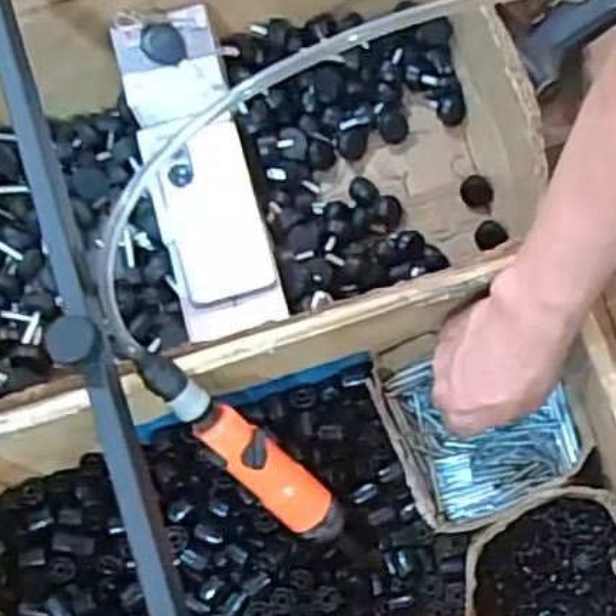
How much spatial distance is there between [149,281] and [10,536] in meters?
0.25

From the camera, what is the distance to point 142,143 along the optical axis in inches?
31.55

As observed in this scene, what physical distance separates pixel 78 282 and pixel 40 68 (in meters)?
0.32

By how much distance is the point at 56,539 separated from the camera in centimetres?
69.7

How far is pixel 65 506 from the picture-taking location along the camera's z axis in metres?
0.71

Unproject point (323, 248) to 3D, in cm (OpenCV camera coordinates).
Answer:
(1.7, -5.0, 75.5)

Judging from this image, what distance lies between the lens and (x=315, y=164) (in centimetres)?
81.0

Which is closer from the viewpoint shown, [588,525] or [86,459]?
[588,525]

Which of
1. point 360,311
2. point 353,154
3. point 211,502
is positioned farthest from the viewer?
point 353,154

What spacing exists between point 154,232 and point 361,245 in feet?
0.61

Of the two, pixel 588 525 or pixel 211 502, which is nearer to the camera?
pixel 588 525

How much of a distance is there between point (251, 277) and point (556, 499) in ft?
1.02

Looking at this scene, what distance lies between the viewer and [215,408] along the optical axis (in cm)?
59.8

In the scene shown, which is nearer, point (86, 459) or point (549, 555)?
point (549, 555)

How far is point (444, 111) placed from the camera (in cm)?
79.8

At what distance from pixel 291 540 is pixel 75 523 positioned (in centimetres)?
17.7

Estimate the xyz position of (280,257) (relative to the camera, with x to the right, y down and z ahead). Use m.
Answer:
(-0.020, -0.041, 0.742)

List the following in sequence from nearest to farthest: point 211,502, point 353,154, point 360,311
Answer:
point 360,311, point 211,502, point 353,154

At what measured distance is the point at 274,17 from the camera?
0.82 meters

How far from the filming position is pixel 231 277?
716 mm

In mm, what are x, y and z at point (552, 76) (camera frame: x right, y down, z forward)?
(253, -234, 855)

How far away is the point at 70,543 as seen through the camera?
69.1 centimetres

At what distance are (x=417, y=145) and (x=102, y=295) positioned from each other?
36.4 cm
